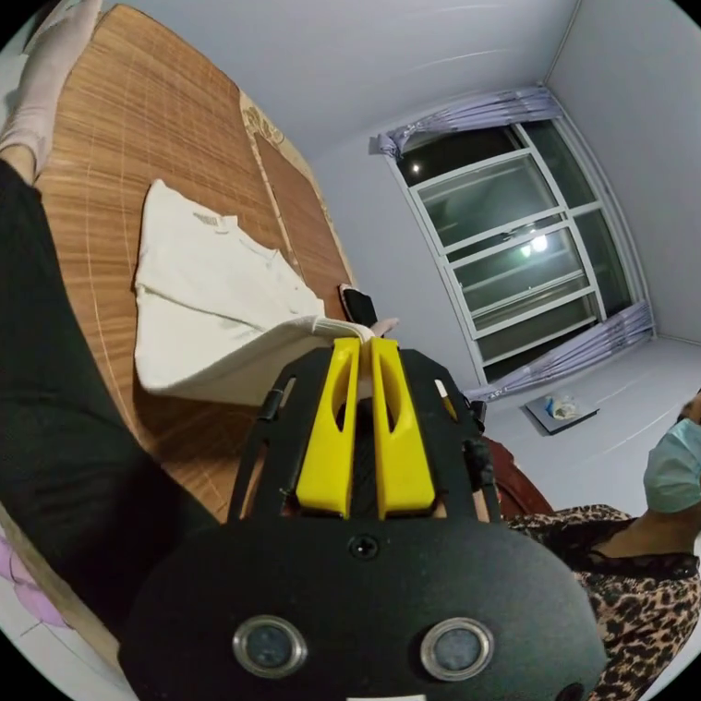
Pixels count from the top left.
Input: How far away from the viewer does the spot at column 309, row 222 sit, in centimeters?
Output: Its depth is about 123.4 centimeters.
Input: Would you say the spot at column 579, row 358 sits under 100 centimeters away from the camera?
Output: No.
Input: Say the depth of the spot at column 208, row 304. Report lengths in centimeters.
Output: 44.0 centimeters or so.
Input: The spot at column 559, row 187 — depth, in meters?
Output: 1.899 meters from the camera.
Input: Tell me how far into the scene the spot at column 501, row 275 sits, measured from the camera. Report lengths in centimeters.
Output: Approximately 229.9 centimeters.
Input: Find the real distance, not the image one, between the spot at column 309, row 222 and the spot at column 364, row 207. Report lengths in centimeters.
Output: About 145.8 centimeters.
